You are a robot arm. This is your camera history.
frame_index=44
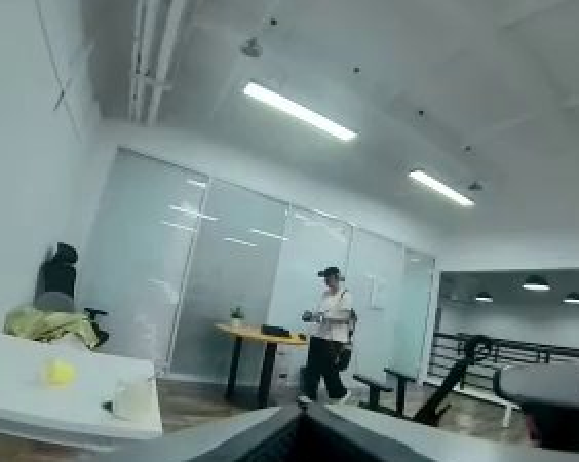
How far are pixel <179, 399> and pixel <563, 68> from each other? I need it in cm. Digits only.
487
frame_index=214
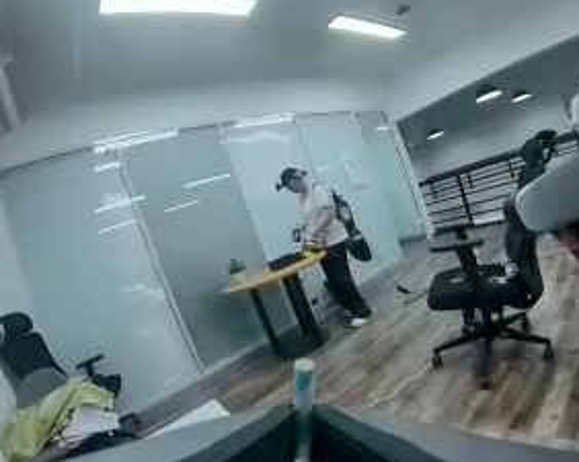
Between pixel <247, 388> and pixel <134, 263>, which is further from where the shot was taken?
pixel <134, 263>
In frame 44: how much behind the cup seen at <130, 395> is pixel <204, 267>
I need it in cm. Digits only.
277
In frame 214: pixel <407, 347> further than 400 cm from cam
No.
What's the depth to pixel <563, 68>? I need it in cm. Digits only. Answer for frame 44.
231
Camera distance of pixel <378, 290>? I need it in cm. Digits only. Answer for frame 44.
442
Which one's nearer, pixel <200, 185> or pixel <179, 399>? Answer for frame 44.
pixel <179, 399>
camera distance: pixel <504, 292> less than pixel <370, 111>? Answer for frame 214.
Yes.
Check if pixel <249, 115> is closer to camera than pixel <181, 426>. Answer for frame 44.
No.
